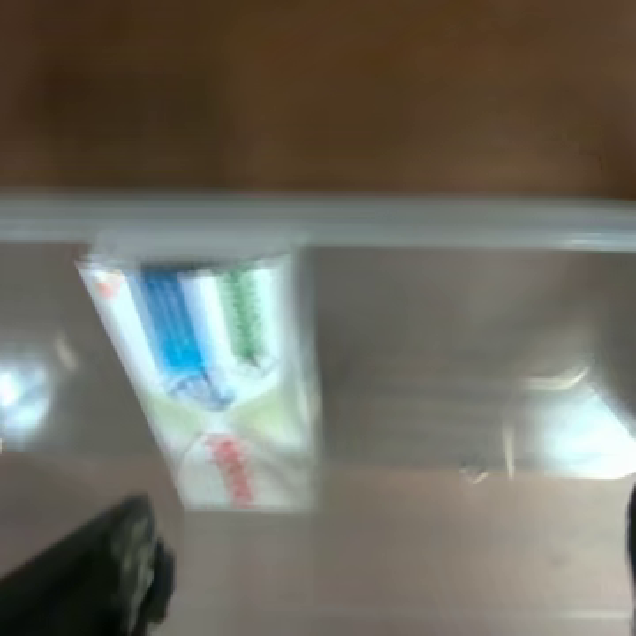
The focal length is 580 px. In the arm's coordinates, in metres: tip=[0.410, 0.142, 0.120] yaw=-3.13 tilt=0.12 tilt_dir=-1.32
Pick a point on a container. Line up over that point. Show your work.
Container: at (564, 347)
Going straight down, the gripper lands at: (381, 307)
Error right in the picture ≈ 0.070 m
Error up in the picture ≈ -0.015 m
Picture right, in the arm's axes = (cos(yaw), sin(yaw)) = (cos(-3.13), sin(-3.13)) = (-1.000, -0.012)
Picture up, in the arm's axes = (-sin(yaw), cos(yaw)) = (0.012, -1.000)
Move = error right × picture right + error up × picture up = 0.070 × (-1.000, -0.012) + (-0.015) × (0.012, -1.000) = (-0.070, 0.014) m
Target = tip + move = (0.410, 0.142) + (-0.070, 0.014) = (0.340, 0.156) m
Distance to move = √((-0.070)² + 0.014²) = 0.071 m
Lined up already (within 0.02 m)? 0.071 ≥ 0.02, so no
